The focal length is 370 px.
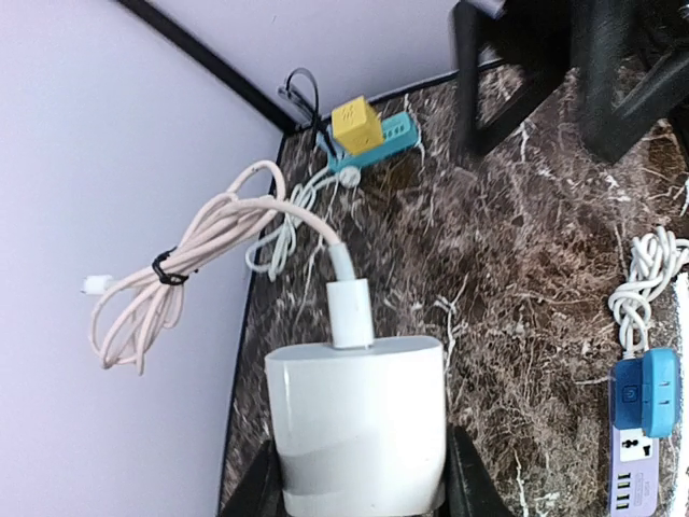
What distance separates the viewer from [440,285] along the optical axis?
45.8 centimetres

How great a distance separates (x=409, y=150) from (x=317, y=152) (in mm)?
214

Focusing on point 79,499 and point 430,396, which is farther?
point 79,499

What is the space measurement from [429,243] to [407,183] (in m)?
0.112

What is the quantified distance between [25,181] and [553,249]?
0.703 metres

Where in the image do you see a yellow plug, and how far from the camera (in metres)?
(355,123), 0.530 metres

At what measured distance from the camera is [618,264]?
12.96 inches

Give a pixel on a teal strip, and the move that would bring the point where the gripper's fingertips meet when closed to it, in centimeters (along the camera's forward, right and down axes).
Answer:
(382, 143), offset (47.5, 7.3, -23.9)

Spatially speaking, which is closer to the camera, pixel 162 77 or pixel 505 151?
pixel 505 151

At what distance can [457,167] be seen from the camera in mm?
505

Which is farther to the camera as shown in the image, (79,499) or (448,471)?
(79,499)

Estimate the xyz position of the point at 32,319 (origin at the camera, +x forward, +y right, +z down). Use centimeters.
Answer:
(38.3, -41.4, 8.1)

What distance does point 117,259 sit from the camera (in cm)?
50.5

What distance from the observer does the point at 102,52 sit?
48.3 centimetres

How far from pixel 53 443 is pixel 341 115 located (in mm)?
659

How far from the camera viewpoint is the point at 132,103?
0.536 m

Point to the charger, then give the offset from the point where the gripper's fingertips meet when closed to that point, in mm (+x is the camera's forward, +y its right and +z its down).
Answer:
(355,414), offset (-19, 2, -21)

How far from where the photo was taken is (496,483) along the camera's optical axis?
6.3 cm

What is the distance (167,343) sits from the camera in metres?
0.557

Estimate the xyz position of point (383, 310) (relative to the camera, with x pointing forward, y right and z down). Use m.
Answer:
(0.495, 0.065, 0.069)
